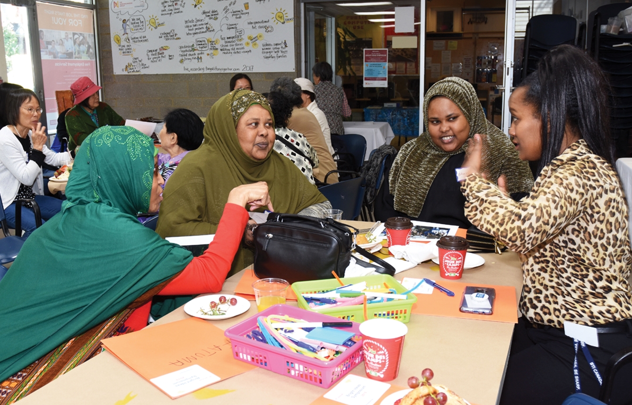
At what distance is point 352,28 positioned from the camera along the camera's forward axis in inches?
267

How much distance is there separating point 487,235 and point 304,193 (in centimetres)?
95

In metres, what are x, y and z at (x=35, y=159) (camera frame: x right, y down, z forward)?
(-2.04, -0.31, 3.86)

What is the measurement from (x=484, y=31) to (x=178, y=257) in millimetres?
5659

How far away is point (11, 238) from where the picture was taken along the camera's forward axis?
10.2 ft

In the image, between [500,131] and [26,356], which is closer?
[26,356]

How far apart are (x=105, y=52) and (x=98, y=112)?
220cm

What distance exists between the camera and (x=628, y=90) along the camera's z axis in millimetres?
4385

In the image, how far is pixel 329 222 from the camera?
1.76 meters

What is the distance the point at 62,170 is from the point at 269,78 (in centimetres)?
336

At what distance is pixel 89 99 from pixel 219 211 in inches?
159

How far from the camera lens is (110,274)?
147 centimetres

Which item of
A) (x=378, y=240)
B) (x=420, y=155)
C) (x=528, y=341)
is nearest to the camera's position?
(x=528, y=341)

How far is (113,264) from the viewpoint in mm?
1474

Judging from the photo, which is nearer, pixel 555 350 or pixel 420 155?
pixel 555 350

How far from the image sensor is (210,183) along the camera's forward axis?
2311 mm

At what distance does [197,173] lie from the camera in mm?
2280

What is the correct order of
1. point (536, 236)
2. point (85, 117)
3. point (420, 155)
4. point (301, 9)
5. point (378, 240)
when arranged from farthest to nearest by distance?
point (301, 9), point (85, 117), point (420, 155), point (378, 240), point (536, 236)

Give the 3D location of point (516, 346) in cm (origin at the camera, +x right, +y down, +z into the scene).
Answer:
(64, 46, 170)

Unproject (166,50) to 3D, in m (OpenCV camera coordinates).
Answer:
(-2.05, -2.08, 7.27)

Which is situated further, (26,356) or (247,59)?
(247,59)

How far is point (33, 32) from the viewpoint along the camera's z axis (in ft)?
21.9

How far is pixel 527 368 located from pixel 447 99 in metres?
1.42
